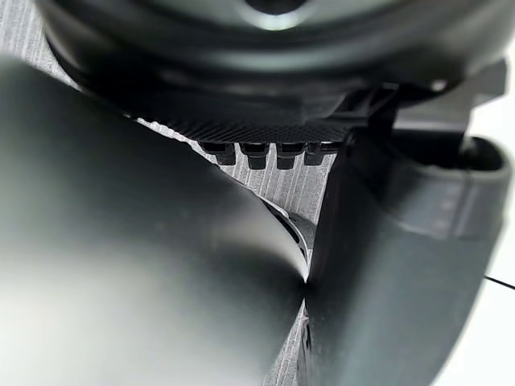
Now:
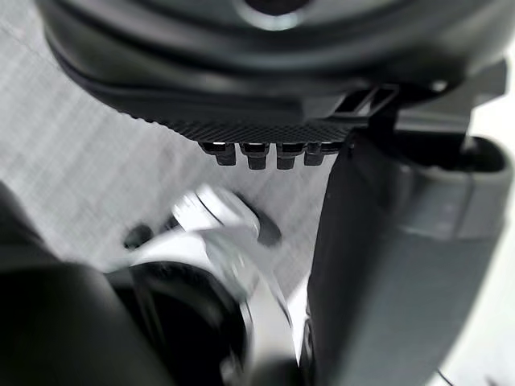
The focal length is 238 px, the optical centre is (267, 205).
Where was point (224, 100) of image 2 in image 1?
on the gripper
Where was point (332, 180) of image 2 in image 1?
on the gripper
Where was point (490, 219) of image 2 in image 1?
on the gripper
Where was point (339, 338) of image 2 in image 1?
on the gripper
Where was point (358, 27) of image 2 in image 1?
on the gripper
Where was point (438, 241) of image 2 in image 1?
on the gripper
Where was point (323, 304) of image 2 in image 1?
on the gripper
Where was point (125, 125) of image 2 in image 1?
hidden
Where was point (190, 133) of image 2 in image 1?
on the gripper
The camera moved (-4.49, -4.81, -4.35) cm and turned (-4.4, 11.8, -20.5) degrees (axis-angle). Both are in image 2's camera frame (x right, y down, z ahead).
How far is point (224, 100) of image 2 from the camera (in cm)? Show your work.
In image 1: it moves with the camera, so can't triangulate
Depth by eye ≈ 4.9 cm
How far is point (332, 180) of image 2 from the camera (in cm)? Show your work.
In image 1: it moves with the camera, so can't triangulate
Depth by eye ≈ 6.0 cm
